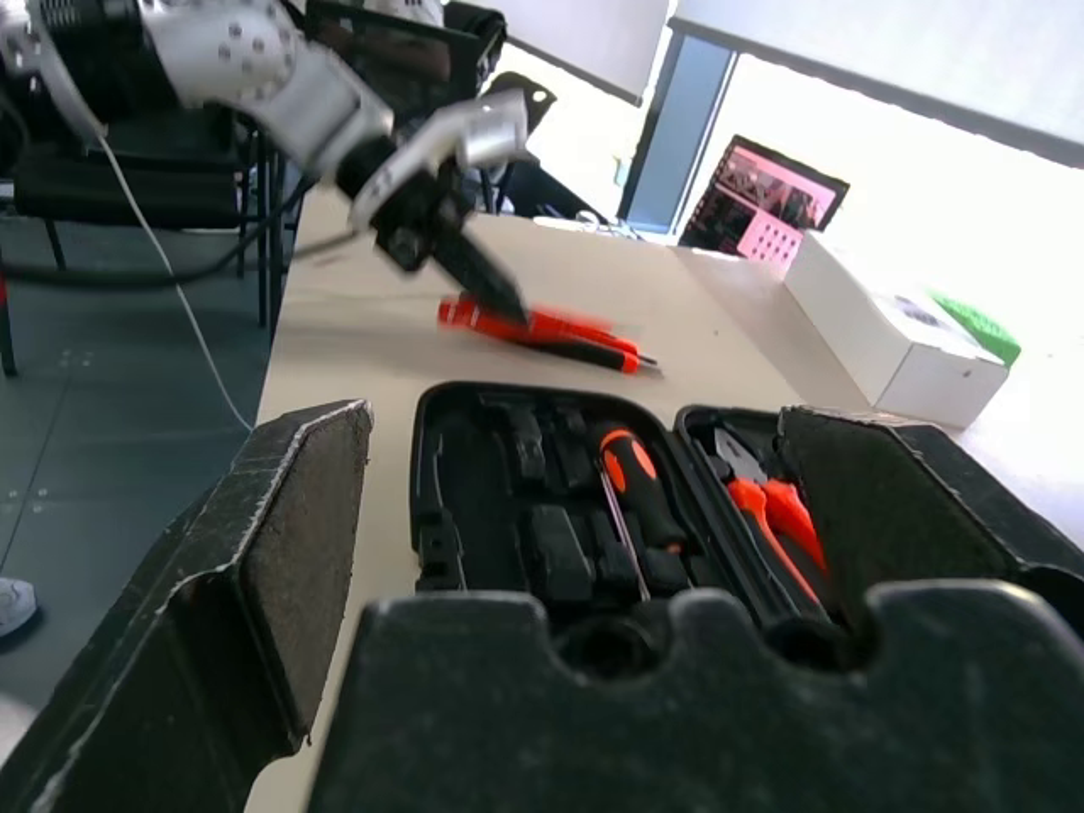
- Can you estimate how wide the screwdriver at pixel (627, 461) actually is (centimetres)?
= 2.2
